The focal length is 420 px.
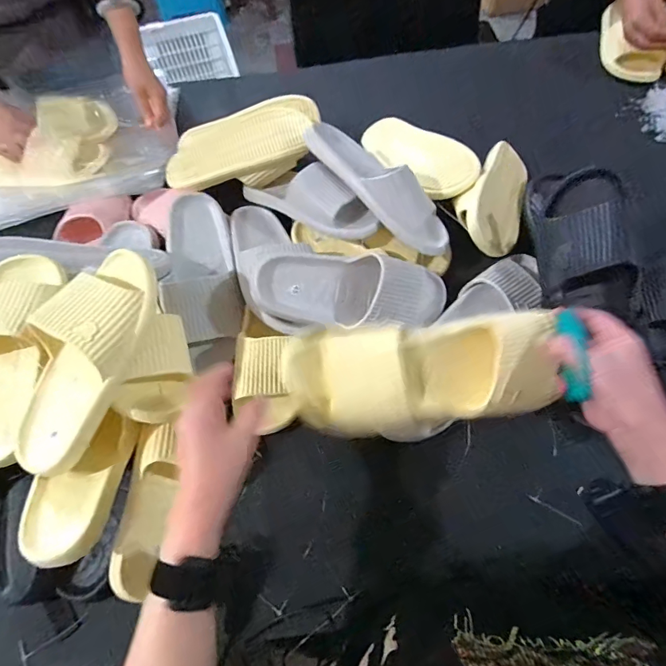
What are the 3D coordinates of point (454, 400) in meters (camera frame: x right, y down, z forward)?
(0.123, 0.069, 0.428)

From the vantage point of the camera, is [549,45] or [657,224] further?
[549,45]

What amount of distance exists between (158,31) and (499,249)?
6.196 feet

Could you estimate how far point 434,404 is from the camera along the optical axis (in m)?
0.437

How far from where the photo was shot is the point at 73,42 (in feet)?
2.586

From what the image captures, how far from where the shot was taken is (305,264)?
1.821 feet

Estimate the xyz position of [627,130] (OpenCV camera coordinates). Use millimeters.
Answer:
(587, -403, 839)

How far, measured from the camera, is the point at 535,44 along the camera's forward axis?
3.119 feet

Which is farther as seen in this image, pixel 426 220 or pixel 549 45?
pixel 549 45

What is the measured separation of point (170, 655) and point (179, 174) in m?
0.644

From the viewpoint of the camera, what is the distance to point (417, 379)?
0.437m

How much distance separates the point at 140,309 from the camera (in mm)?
452

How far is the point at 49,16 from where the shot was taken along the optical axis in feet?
2.470

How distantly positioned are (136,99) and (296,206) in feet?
1.388

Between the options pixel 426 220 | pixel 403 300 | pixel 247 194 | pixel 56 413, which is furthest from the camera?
pixel 247 194

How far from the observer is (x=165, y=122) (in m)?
0.828

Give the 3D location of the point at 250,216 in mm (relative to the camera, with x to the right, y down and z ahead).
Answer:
(-134, -190, 687)

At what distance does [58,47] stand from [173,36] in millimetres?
1242

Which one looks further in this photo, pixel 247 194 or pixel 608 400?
pixel 247 194

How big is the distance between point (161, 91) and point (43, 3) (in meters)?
0.222

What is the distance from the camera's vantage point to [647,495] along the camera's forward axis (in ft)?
1.156

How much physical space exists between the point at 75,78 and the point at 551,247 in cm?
92.7

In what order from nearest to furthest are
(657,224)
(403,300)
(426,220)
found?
(403,300)
(426,220)
(657,224)
